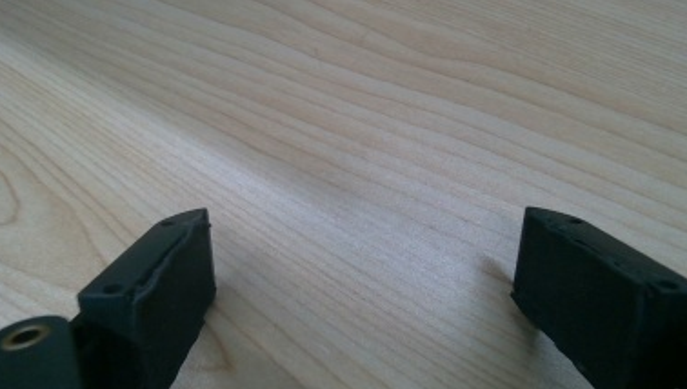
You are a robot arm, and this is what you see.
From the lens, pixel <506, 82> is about six inches away.
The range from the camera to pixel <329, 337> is four inches.
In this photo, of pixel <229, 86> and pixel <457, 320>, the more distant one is pixel <229, 86>.
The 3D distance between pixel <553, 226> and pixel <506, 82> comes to three inches.
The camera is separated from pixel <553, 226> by three inches.
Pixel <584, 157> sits five inches from the camera.
